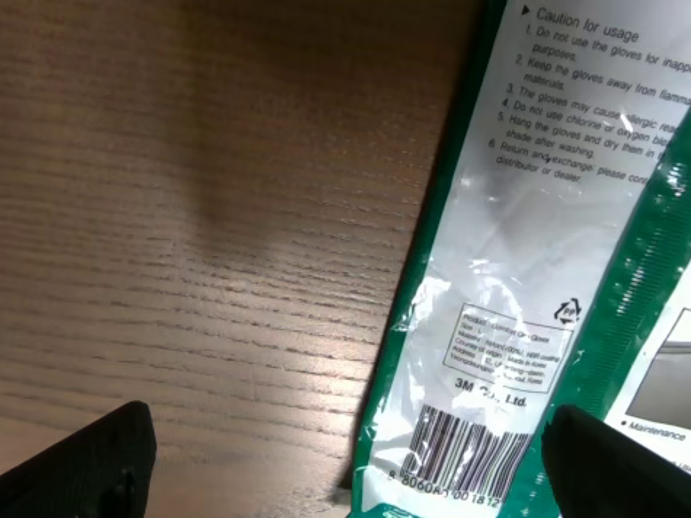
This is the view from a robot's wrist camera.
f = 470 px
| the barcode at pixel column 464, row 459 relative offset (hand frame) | 0.039 m to the right, 0.052 m down, 0.038 m forward |
